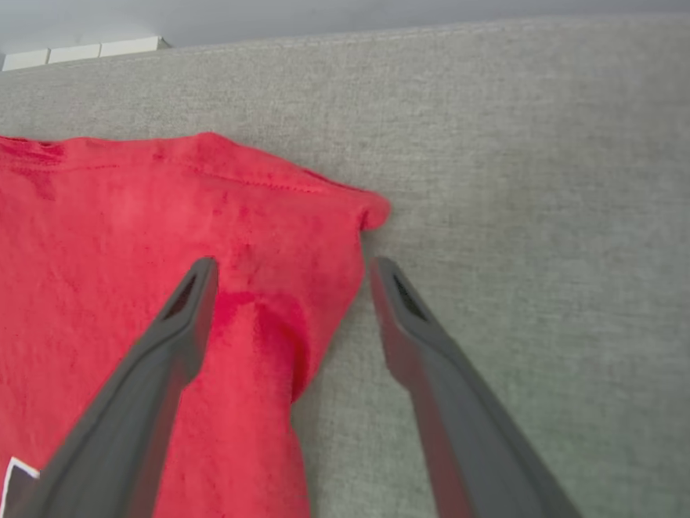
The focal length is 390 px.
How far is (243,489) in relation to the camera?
0.13 meters

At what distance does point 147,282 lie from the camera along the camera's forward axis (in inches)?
5.90

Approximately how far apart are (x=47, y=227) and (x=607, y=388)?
0.23 m

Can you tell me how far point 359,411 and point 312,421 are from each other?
1.7cm

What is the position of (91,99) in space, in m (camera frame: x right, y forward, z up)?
(-0.136, 0.184, 0.086)

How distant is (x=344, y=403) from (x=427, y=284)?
2.01 inches

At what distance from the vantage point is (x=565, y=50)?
0.15 m

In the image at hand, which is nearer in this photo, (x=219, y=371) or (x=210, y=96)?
(x=219, y=371)

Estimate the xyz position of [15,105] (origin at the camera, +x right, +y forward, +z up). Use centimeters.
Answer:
(-19.5, 19.4, 9.2)

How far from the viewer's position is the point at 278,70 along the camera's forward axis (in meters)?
0.17

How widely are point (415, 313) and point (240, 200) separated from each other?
7.8 centimetres

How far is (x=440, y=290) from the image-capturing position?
0.455 ft

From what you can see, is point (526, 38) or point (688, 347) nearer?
point (688, 347)

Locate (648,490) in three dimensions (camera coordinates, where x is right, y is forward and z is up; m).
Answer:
(0.090, 0.123, -0.069)

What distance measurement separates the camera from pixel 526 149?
0.479 ft

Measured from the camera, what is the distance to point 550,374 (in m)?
0.13

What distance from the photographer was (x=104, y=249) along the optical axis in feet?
0.51

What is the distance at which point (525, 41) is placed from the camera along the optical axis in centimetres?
15.4

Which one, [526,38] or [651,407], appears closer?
[651,407]

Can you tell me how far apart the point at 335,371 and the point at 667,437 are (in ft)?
0.33
